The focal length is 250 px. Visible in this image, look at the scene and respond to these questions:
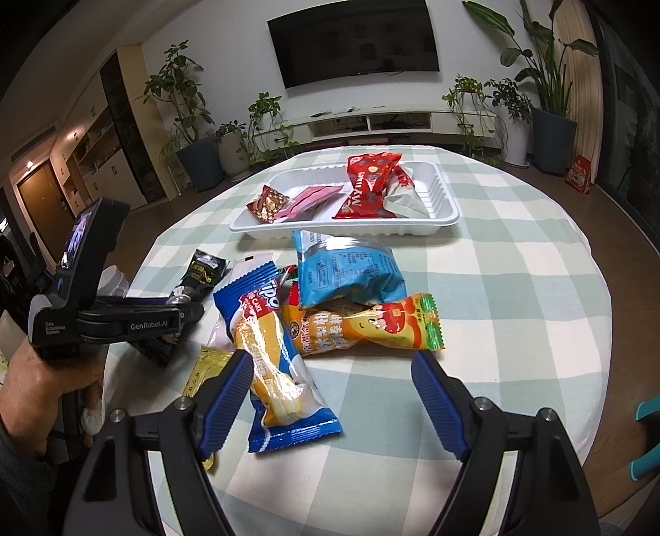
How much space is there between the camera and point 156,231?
1886 millimetres

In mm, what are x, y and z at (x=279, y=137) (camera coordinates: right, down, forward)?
(-444, -1283, 1904)

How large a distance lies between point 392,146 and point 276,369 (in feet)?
1.812

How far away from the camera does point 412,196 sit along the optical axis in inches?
10.01

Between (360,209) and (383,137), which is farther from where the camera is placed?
(383,137)

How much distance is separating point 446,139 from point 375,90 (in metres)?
0.740

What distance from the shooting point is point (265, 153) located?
2.021m

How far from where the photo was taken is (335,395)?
0.528ft

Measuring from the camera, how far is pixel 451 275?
0.709 ft

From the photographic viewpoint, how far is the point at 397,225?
246 millimetres

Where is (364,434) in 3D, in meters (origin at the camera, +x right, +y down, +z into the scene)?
(0.021, 0.093, 0.136)

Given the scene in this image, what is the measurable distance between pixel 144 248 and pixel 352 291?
2233 mm

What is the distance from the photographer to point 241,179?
2.207 m

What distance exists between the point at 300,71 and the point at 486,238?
2.292m

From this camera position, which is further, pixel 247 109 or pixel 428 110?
pixel 247 109

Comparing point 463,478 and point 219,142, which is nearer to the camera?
point 463,478

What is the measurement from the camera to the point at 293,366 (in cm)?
15.1
